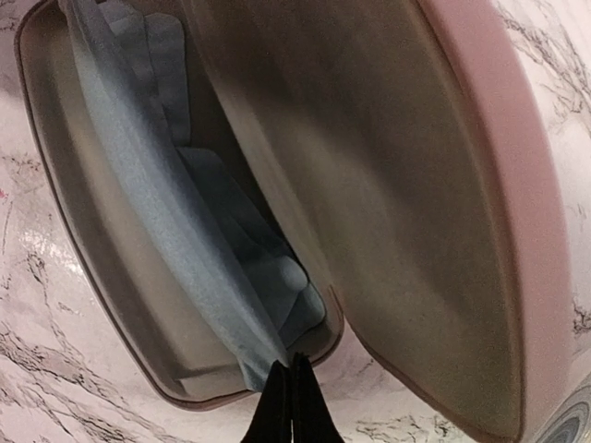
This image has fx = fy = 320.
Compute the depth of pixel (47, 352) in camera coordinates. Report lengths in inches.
3.9 inches

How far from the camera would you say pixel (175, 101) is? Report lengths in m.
0.093 metres

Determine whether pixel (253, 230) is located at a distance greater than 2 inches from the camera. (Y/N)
Y

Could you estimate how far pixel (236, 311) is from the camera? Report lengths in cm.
9.1 centimetres

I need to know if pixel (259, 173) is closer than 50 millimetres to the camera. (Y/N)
N

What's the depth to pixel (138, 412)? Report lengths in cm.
10.4 centimetres

